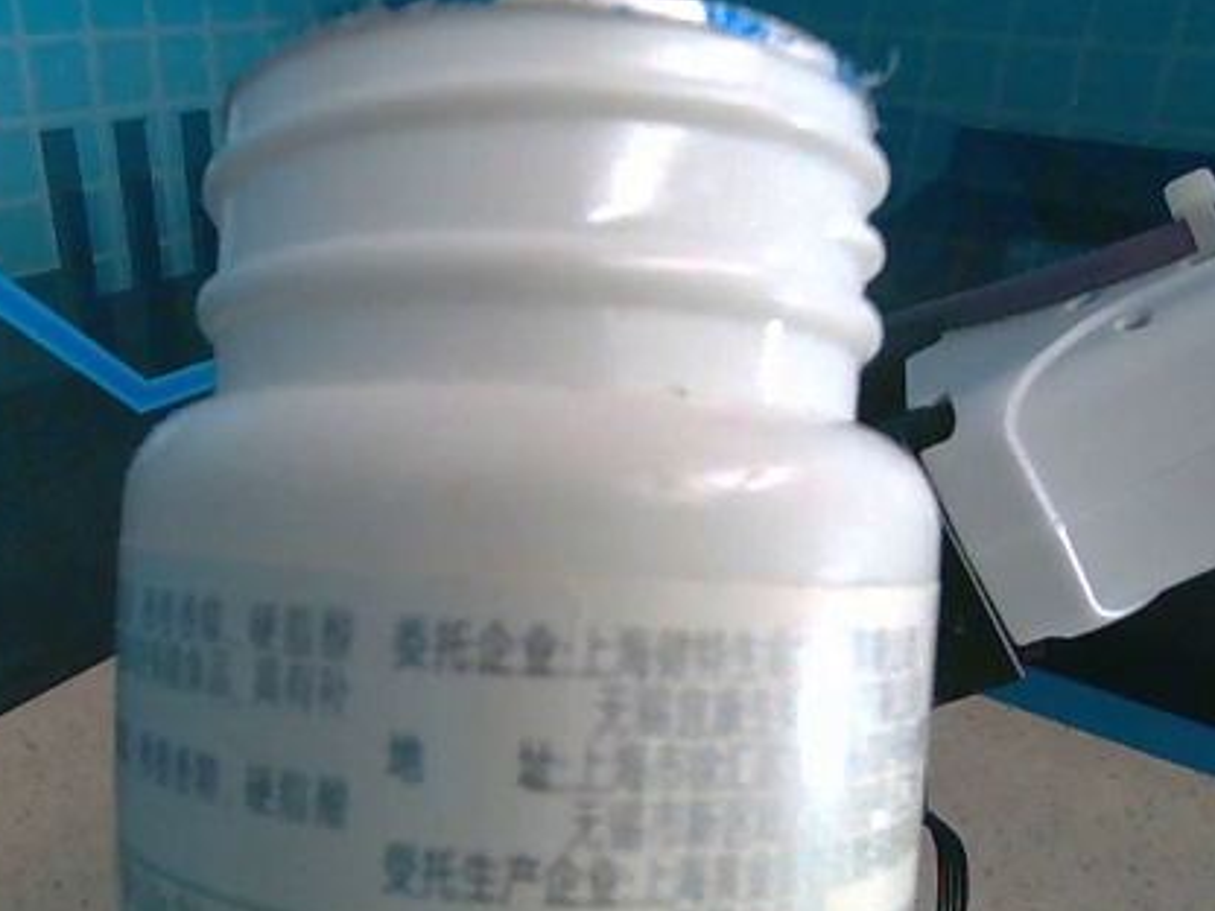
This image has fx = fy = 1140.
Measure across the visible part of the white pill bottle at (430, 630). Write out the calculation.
Physical span ≈ 4.2 cm
Opposite edges: (120, 621), (928, 645)
Apparent span = √((928 − 120)² + (645 − 621)²) = 808 px
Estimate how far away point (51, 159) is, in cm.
55.6
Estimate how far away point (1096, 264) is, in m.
0.22
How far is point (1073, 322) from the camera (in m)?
0.21
